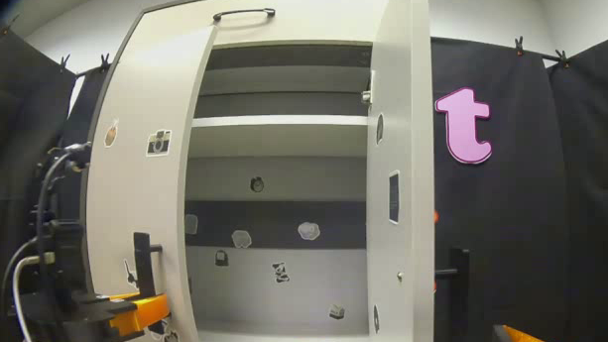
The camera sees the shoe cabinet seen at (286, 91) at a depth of 70.9 centimeters.
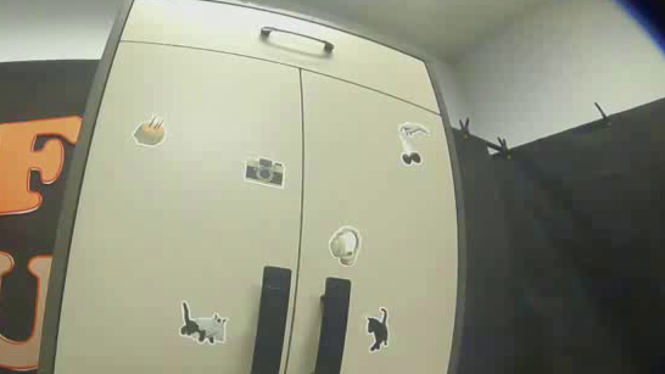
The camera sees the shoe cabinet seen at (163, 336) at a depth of 35.7 centimeters.
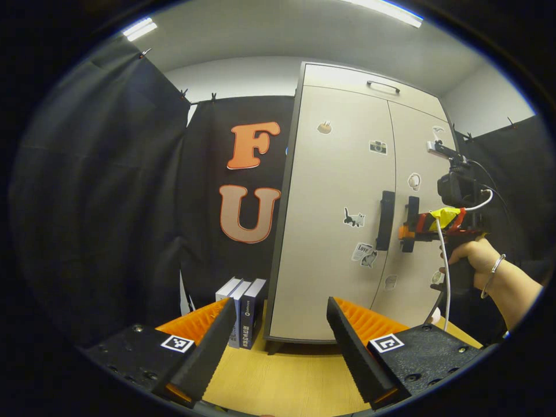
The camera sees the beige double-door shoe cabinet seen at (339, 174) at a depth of 42.2 centimeters.
